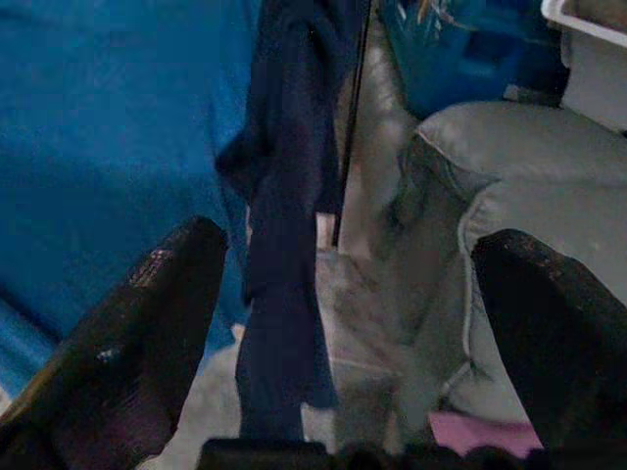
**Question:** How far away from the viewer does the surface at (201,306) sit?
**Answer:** approximately 0.087 m

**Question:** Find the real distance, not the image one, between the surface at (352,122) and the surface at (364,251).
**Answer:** approximately 0.326 m

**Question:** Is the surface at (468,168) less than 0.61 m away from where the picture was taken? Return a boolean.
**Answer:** true

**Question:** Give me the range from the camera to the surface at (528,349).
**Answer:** approximately 0.081 m

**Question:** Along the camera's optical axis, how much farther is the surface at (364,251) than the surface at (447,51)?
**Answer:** approximately 0.426 m

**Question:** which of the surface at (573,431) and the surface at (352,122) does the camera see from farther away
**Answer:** the surface at (352,122)

